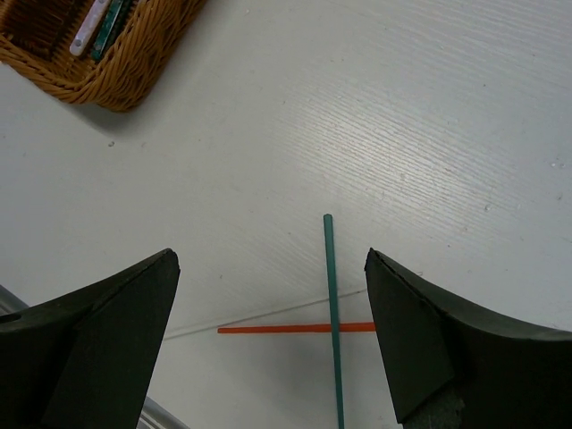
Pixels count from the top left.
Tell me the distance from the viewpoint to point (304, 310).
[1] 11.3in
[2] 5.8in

1

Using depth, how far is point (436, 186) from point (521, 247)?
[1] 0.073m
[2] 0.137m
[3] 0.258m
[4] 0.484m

1

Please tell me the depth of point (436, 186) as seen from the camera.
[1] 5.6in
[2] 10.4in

2

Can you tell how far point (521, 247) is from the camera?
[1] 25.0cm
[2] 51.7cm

1

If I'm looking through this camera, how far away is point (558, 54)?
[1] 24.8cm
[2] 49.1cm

1

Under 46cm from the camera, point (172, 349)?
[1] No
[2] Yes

2

